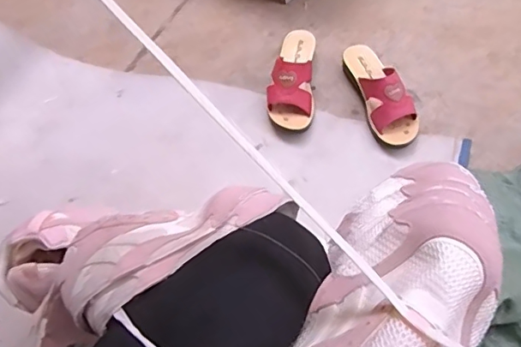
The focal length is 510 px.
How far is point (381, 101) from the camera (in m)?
0.883
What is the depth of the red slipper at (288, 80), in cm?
95.8
